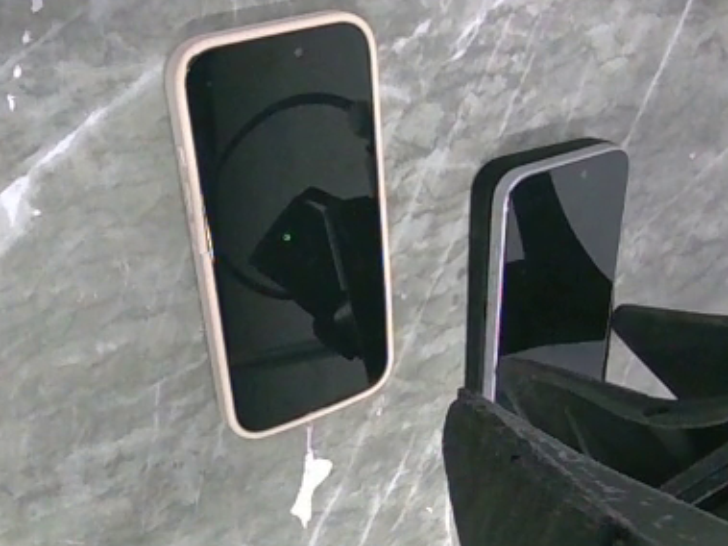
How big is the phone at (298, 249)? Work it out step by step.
Real size ≈ 15.1 cm
Edge pixels: (264, 23), (324, 413)
Size in the image = √((324 - 264)² + (413 - 23)²) = 395 px
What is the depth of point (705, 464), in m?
0.265
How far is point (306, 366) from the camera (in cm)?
32.3
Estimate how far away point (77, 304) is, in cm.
28.4
